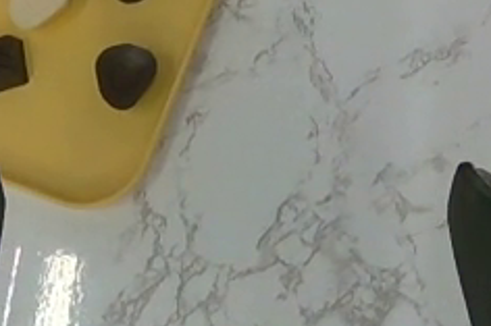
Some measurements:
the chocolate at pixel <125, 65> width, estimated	0.029m.
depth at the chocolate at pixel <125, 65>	0.409m.
